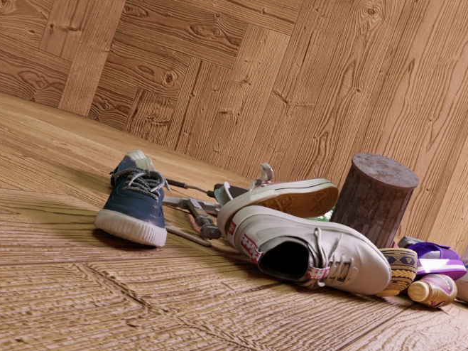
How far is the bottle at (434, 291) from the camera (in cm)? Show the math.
Edges: (406, 290), (457, 290)
Actual span parallel to the image plane ≈ 8.8 cm
Span in the image = 457 − 406 = 51 px
Focal length ≈ 650 px
Depth = focal length × actual span / span in the image = 650 × 8.8 / 51 = 112.2 cm
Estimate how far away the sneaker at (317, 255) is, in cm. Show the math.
Edges: (223, 233), (391, 272)
Actual span parallel to the image plane ≈ 24.6 cm
Span in the image = √((391 − 223)² + (272 − 233)²) = 172 px
Depth = focal length × actual span / span in the image = 650 × 24.6 / 172 = 93.0 cm
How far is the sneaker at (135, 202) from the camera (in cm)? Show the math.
Edges: (130, 167), (131, 241)
Actual span parallel to the image plane ≈ 9.8 cm
Span in the image = √((131 − 130)² + (241 − 167)²) = 74 px
Depth = focal length × actual span / span in the image = 650 × 9.8 / 74 = 86.1 cm
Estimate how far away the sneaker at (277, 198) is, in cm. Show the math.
Edges: (218, 213), (338, 191)
Actual span parallel to the image plane ≈ 19.5 cm
Span in the image = √((338 − 218)² + (213 − 191)²) = 122 px
Depth = focal length × actual span / span in the image = 650 × 19.5 / 122 = 103.9 cm
